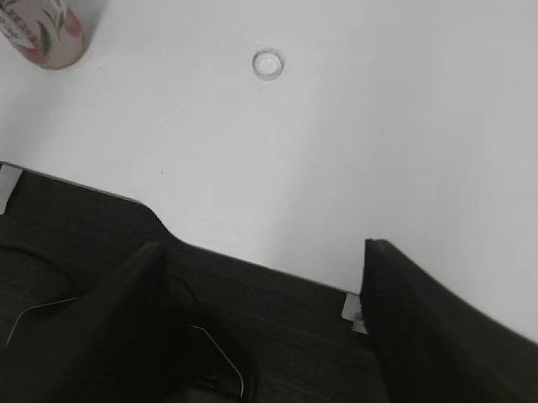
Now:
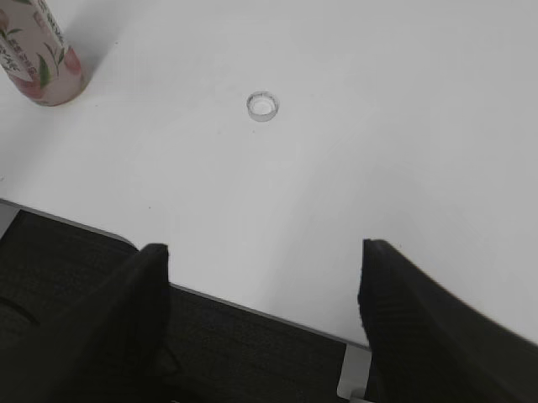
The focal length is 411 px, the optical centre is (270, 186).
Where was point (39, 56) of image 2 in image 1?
[40, 23]
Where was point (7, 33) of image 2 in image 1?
[5, 4]
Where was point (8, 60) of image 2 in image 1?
[9, 29]
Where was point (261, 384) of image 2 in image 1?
[273, 306]
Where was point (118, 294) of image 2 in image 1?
on the gripper
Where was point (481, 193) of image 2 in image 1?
[484, 150]
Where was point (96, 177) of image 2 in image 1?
[108, 143]
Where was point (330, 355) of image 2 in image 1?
hidden
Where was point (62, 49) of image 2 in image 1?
[61, 13]
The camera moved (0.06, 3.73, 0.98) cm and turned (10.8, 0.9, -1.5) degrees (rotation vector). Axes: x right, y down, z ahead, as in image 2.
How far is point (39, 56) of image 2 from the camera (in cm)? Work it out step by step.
Match in image 1: (40, 23)
Lens distortion: small
With the camera's turn undone = (40, 23) rotated by (-10.8, -0.9, 1.5) degrees = (48, 101)
Disparity in y = 101 − 56 = 45 px
Pixels from centre = 101 − 186 = -85 px
Depth = (focal length × move down − pixels from centre × move ahead) / disparity = (411 × 3.73 − (-85) × 0.98) / 45 = (1533.03 − (-83.3)) / 45 = 1616.33 / 45 = 35.9 cm
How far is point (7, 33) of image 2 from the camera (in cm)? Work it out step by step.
Match in image 1: (5, 4)
Lens distortion: small
With the camera's turn undone = (5, 4) rotated by (-10.8, -0.9, 1.5) degrees = (17, 83)
Disparity in y = 83 − 33 = 50 px
Pixels from centre = 83 − 186 = -103 px
Depth = (focal length × move down − pixels from centre × move ahead) / disparity = (411 × 3.73 − (-103) × 0.98) / 50 = (1533.03 − (-100.94)) / 50 = 1633.97 / 50 = 32.7 cm
